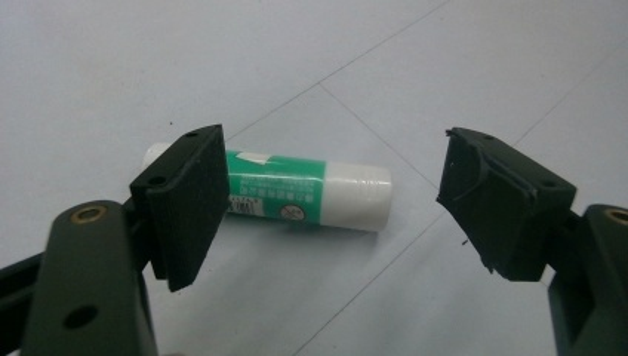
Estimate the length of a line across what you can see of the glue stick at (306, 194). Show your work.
Real span ≈ 2.3 cm
Edges: (304, 220), (310, 161)
Span in the image = √((310 − 304)² + (220 − 161)²) = 59 px
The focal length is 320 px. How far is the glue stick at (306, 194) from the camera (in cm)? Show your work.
Distance = focal length × real span ÷ span in the image = 320 × 2.3 ÷ 59 = 12.5 cm
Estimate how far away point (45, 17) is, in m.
0.198
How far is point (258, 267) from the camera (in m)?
0.130
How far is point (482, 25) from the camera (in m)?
0.201
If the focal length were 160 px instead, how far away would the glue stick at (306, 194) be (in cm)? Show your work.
Distance = focal length × real span ÷ span in the image = 160 × 2.3 ÷ 59 = 6.2 cm
